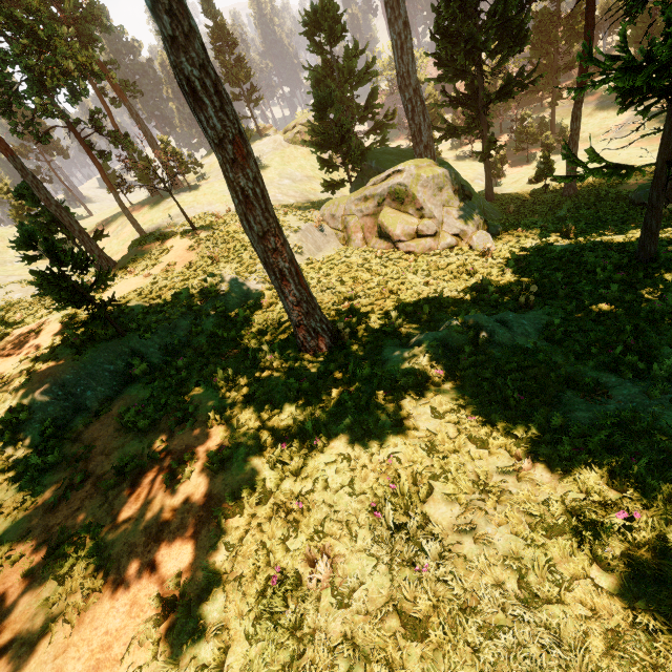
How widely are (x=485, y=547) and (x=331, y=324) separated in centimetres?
601

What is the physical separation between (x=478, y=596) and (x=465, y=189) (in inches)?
700

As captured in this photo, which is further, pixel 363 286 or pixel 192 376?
pixel 363 286

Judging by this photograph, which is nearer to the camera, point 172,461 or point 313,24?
point 172,461

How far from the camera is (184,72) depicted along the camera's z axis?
5.25 meters

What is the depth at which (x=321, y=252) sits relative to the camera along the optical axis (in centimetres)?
1773

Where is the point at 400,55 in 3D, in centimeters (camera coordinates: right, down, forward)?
(419, -1823, 2181)

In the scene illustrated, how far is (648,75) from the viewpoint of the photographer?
7.42 m

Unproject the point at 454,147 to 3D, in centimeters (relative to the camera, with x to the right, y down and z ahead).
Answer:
(2085, -3327, 5931)

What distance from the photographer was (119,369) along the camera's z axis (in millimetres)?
9977

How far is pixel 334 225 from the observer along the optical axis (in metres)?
19.5

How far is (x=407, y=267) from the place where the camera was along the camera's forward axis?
13.7 metres

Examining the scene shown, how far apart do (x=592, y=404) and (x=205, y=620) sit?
6564 mm

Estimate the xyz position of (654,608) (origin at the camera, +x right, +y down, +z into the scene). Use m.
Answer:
(2.99, 2.56, 3.15)

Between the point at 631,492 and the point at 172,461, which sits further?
the point at 172,461

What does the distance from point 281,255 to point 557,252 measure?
11214 millimetres

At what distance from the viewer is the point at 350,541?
4371mm

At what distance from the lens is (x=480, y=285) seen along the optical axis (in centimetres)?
1097

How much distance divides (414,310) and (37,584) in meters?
9.84

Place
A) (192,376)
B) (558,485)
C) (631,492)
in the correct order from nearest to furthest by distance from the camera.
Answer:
1. (631,492)
2. (558,485)
3. (192,376)

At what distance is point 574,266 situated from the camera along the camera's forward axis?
38.3 feet

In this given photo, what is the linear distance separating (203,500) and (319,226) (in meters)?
16.1

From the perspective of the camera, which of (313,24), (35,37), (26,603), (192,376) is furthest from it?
(313,24)
